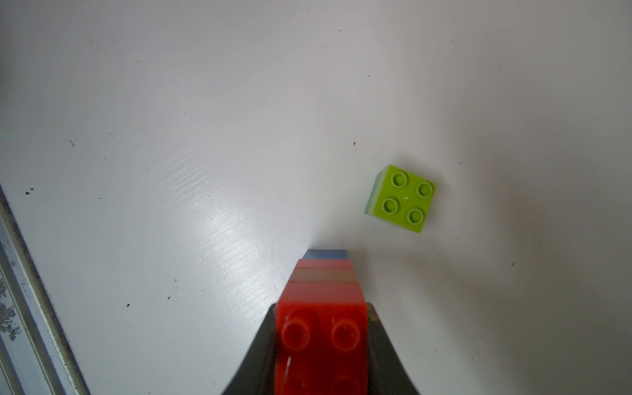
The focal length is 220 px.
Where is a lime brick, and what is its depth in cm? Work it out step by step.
Position in the image: (401, 198)
Edges: (391, 223), (411, 173)
Size in the image = sqrt((411 - 391)^2 + (223 - 173)^2) = 54 px
Actual size ≈ 3.2 cm
Depth = focal length * actual size / size in the image = 220 * 3.2 / 54 = 13.0 cm
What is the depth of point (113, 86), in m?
0.187
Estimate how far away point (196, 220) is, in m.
0.178
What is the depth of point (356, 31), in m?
0.183
